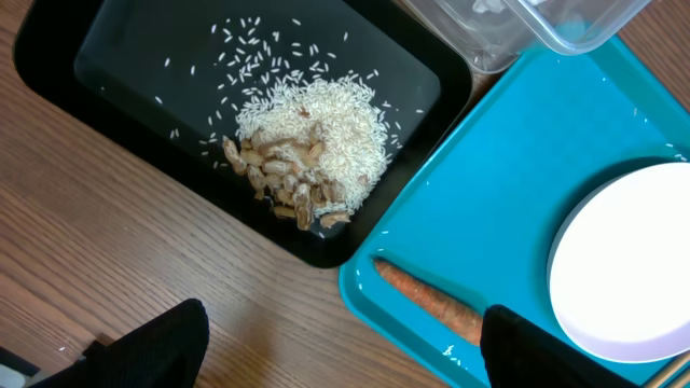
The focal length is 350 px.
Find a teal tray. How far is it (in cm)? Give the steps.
Pixel: (578, 120)
Edges: (417, 359), (647, 70)
Apparent span = √((647 - 417)² + (359 - 70)²) = 369 px
True span ≈ 30.7 cm
Depth = focal length · true span / apparent span = 350 · 30.7 / 369 = 29.1 cm
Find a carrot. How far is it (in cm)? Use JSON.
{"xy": [456, 316], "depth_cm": 30.2}
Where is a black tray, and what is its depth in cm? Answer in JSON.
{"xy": [123, 113], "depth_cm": 27.5}
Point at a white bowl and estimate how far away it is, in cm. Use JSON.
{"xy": [619, 260], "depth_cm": 31.8}
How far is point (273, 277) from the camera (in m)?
0.314
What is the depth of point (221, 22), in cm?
26.2
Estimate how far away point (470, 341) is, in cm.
30.5
